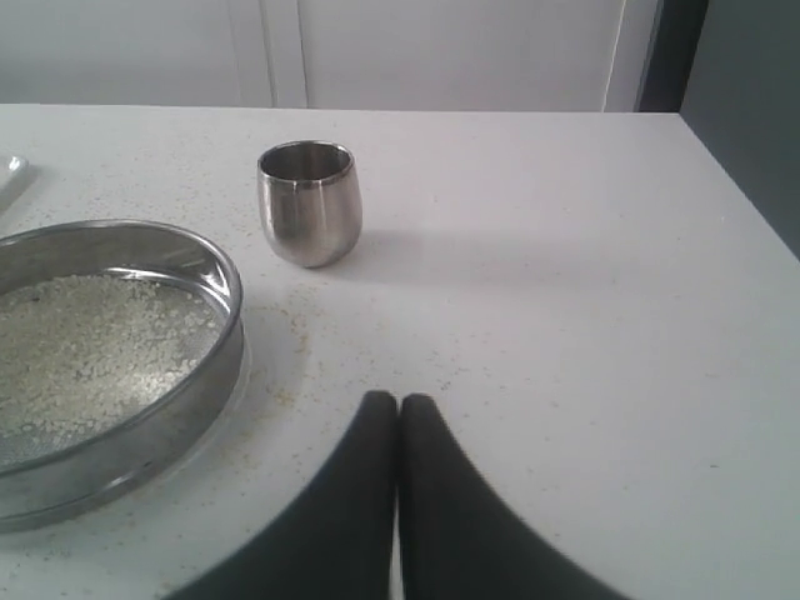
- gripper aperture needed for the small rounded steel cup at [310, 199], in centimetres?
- About 7 centimetres.
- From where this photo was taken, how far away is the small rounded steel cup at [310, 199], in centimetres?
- About 41 centimetres.
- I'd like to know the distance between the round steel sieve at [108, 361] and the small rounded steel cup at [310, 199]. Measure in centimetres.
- About 16 centimetres.
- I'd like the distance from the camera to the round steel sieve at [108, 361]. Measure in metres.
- About 0.38 metres.
